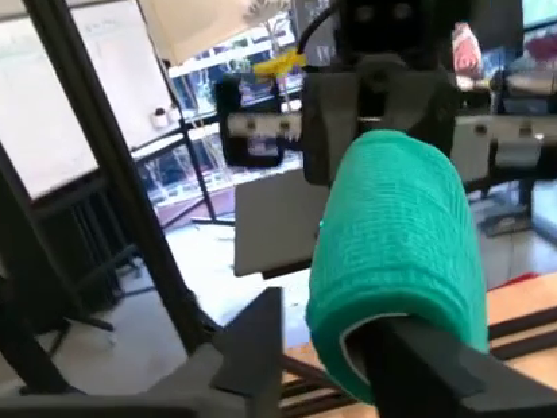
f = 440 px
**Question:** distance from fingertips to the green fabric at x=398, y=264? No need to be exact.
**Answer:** Distance from the claw tips to the green fabric is estimated at 3 cm.

